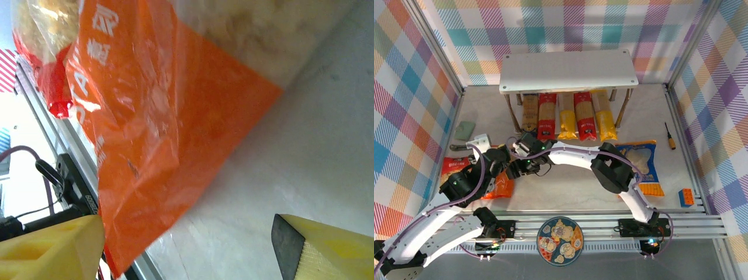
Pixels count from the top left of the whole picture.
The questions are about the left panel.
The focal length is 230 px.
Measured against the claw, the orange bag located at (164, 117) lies left.
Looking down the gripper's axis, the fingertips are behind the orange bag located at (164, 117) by 1.3 in.
